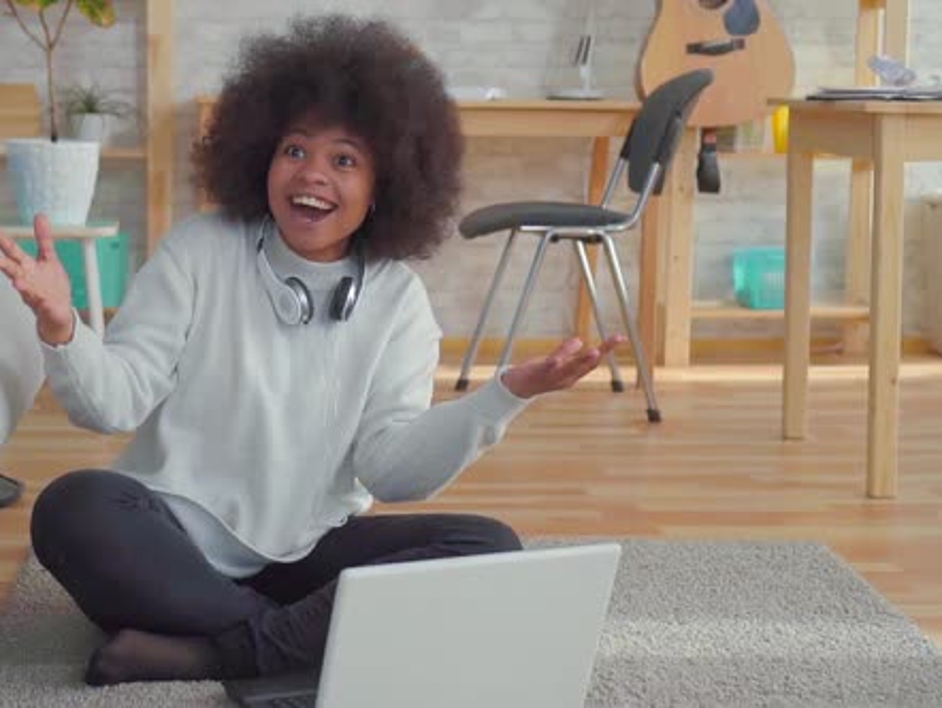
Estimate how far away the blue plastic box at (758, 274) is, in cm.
477.5
